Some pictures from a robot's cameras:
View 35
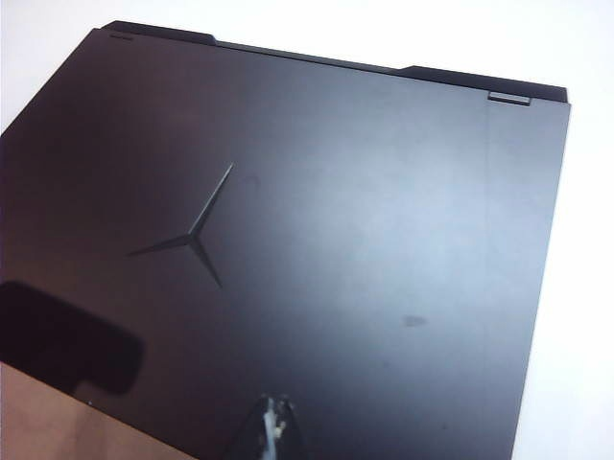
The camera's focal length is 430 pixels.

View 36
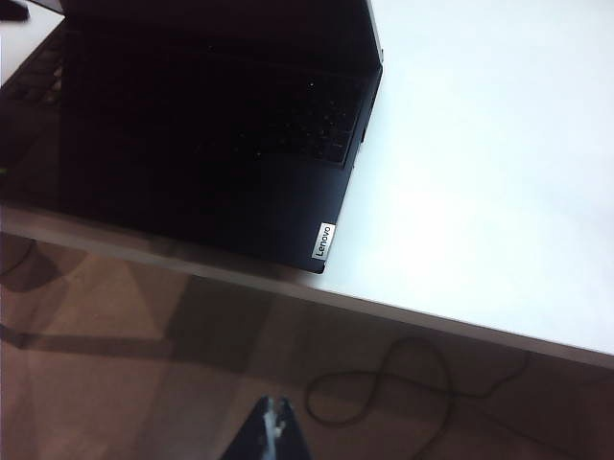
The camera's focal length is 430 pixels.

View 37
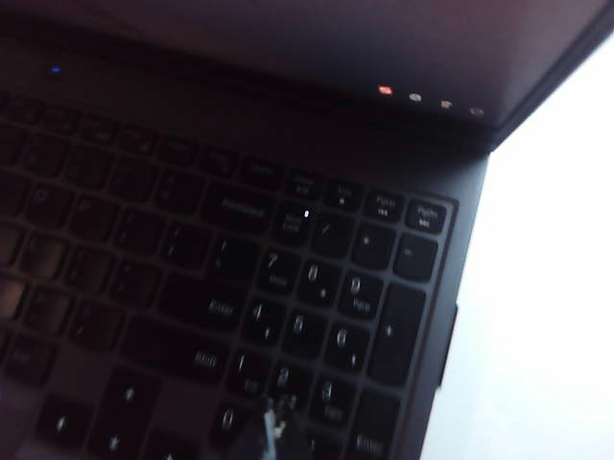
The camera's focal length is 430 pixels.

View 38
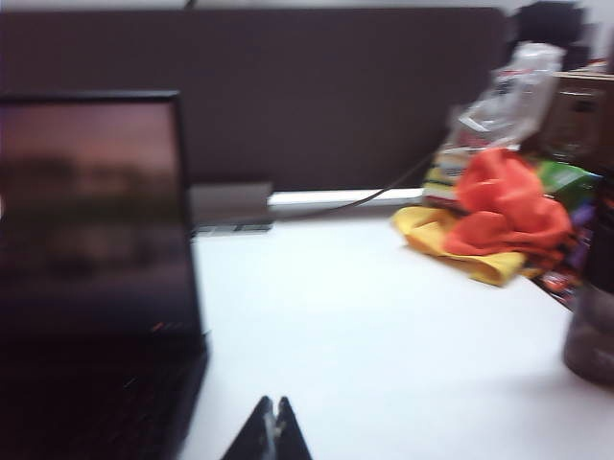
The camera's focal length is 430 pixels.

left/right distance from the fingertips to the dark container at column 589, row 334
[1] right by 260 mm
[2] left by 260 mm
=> 1
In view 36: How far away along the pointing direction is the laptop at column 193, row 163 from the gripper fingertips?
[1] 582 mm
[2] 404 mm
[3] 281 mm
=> 3
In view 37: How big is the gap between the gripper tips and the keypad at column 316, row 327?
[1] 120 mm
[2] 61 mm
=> 2
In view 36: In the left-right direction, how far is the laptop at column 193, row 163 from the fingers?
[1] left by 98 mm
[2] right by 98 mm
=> 1
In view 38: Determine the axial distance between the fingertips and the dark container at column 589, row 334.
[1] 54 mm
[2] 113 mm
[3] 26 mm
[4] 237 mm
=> 4
